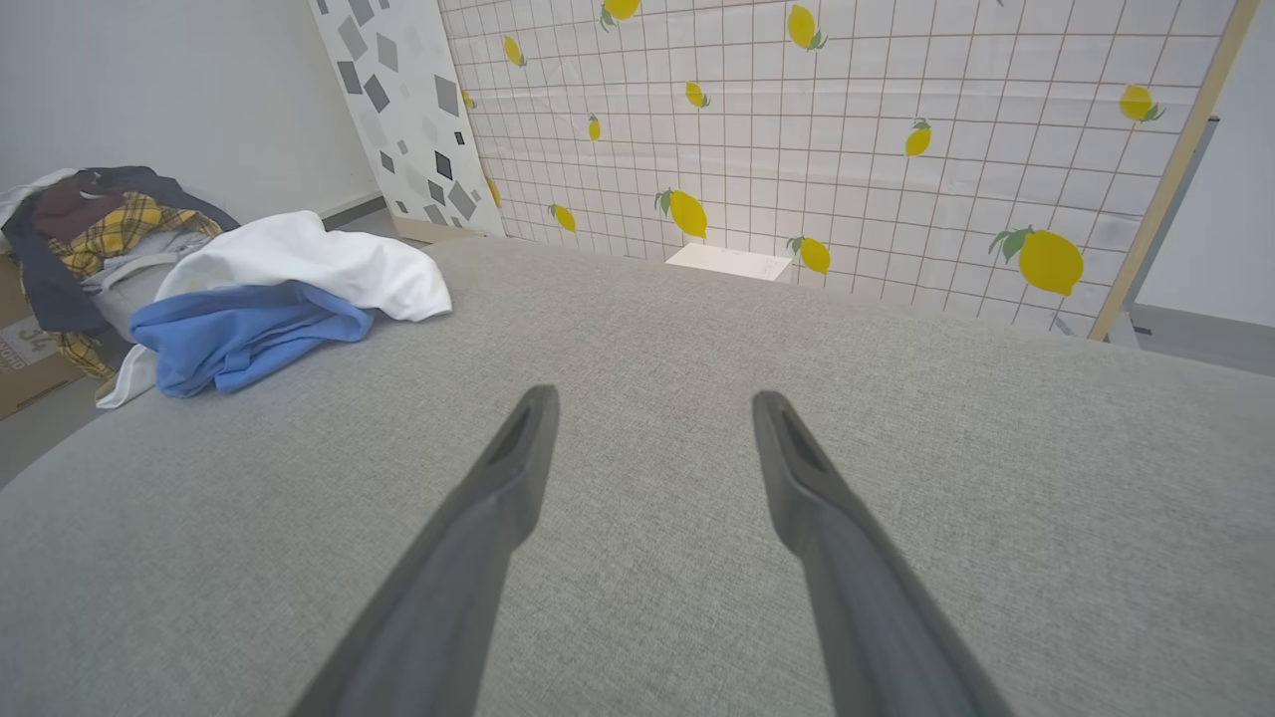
Which horizontal direction should the garment seen at (223, 335) be moved so that it is in the centre of the image, not off to one side?
(A) left
(B) right
(B)
Is the width of the garment seen at (223, 335) larger than 30 millimetres?
(A) No
(B) Yes
(B)
